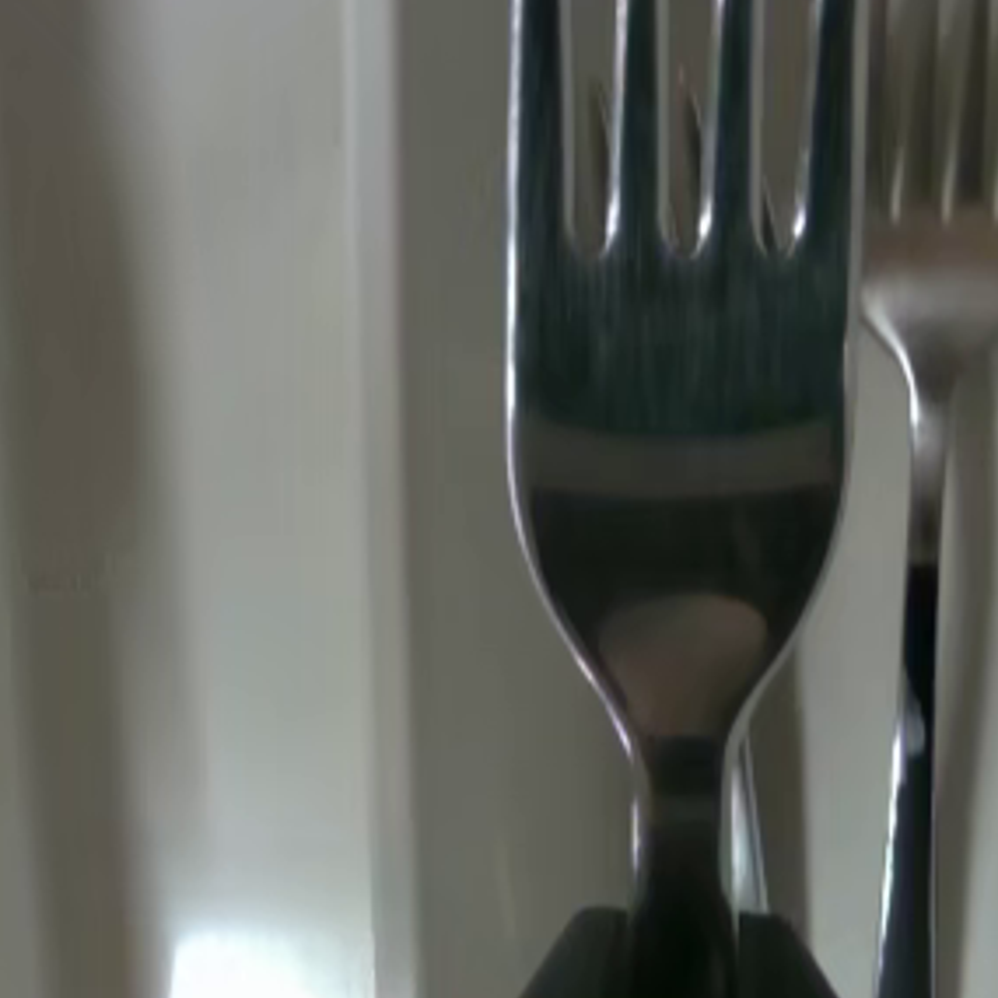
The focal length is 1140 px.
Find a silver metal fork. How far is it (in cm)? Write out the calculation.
Pixel: (677, 323)
Endpoints: (513, 494), (839, 497)
Span in the image = √((839 - 513)² + (497 - 494)²) = 326 px
Actual span ≈ 2.5 cm
Depth = focal length × actual span / span in the image = 1140 × 2.5 / 326 = 8.7 cm
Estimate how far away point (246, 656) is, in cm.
18.2
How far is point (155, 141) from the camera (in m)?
0.174
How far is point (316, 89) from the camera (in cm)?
16.7
